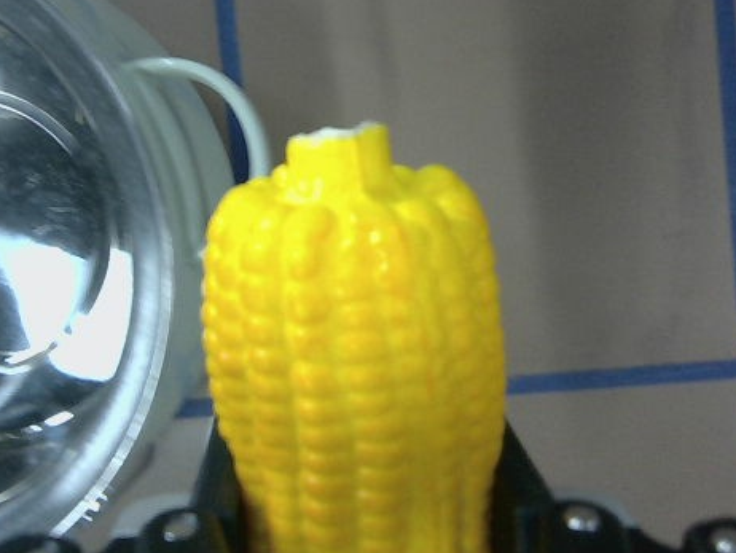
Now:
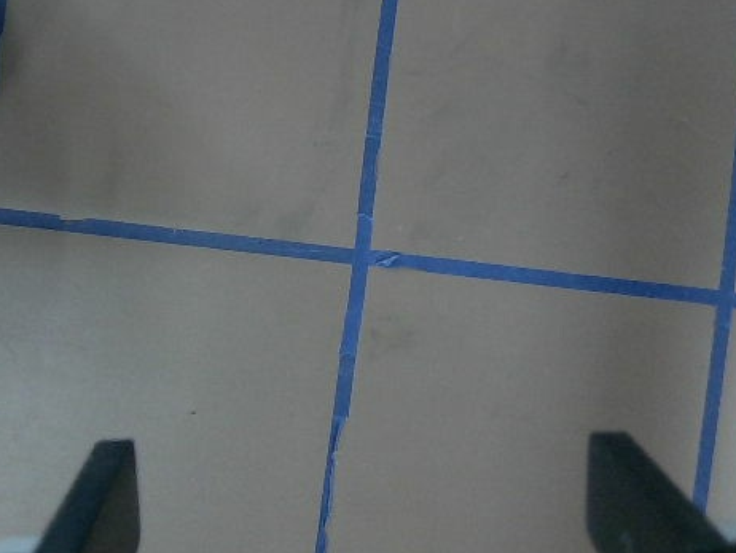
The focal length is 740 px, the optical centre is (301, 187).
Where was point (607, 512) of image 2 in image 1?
on the gripper
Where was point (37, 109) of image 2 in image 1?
hidden
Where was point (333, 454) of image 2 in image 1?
out of view
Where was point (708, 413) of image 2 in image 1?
out of view
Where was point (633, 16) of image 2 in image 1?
out of view
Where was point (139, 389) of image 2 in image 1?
out of view
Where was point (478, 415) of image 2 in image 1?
out of view
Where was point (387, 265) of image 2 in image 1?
out of view
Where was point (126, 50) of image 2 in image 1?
hidden
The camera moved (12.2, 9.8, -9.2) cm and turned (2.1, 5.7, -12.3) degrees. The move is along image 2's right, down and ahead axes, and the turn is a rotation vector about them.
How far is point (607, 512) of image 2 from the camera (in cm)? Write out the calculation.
Match in image 1: it moves with the camera, so can't triangulate
Estimated depth ≈ 13.6 cm
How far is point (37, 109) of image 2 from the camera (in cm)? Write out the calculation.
Match in image 1: hidden, so can't triangulate
Estimated depth ≈ 46.0 cm
